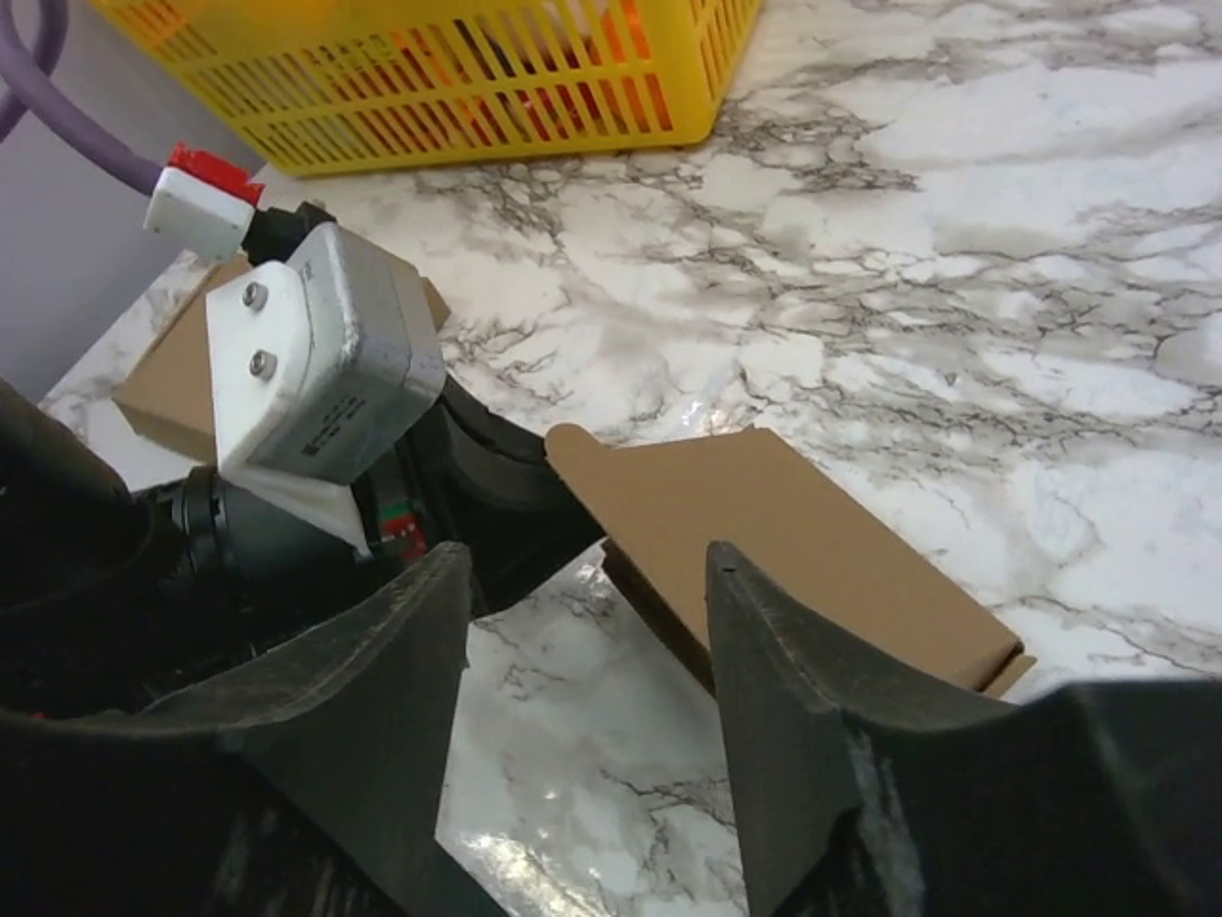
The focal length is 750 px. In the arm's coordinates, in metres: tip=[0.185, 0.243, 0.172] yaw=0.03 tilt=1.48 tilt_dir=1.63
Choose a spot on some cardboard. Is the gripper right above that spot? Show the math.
Cardboard: pixel (669, 497)
Spot straight below the gripper: (754, 750)
Error right in the picture: about -0.004 m
Error up in the picture: about 0.061 m
Picture right, in the arm's axes = (cos(yaw), sin(yaw)) = (cos(0.03), sin(0.03)) = (1.000, 0.030)
Picture up, in the arm's axes = (-sin(yaw), cos(yaw)) = (-0.030, 1.000)
Move = error right * picture right + error up * picture up = -0.004 * (1.000, 0.030) + 0.061 * (-0.030, 1.000) = (-0.006, 0.061) m
Target = tip + move = (0.185, 0.243) + (-0.006, 0.061) = (0.179, 0.304) m
Length of the move = sqrt((-0.006)^2 + 0.061^2) = 0.061 m
Lined up (within 0.02 m)? 0.061 >= 0.02, so no
